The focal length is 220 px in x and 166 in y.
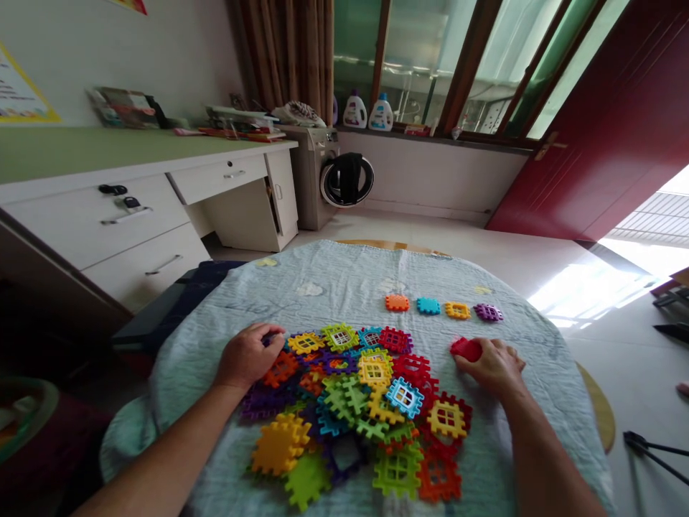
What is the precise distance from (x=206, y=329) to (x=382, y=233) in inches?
58.65

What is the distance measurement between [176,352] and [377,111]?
2.138m

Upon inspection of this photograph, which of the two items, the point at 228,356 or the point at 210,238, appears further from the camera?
the point at 210,238

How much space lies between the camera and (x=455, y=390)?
354 mm

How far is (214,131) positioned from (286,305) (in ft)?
3.620

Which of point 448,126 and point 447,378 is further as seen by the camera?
point 448,126

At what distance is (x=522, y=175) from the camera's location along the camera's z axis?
5.190ft

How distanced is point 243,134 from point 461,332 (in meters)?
1.295

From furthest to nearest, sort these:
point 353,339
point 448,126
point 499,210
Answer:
point 499,210
point 448,126
point 353,339

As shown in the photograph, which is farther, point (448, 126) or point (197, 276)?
point (448, 126)

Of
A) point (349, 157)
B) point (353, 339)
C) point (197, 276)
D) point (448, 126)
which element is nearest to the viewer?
point (353, 339)

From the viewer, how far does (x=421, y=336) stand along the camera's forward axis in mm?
446

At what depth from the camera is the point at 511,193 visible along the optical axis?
68.66 inches

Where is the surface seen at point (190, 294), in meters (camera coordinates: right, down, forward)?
(-0.340, 0.106, 0.572)

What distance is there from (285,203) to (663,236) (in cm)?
479.3

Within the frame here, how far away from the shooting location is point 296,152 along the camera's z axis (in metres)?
1.313

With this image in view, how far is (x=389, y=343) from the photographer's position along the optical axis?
0.411 meters

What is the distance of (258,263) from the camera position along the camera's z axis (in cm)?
64.1

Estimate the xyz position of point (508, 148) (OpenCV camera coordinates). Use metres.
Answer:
(1.324, -1.180, 1.580)

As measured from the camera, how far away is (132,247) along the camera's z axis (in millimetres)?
627

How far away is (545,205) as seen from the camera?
1.794 metres

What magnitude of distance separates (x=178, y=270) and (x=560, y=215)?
9.554ft

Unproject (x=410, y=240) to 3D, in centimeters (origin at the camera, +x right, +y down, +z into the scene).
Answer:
(55.3, -20.1, 176.5)
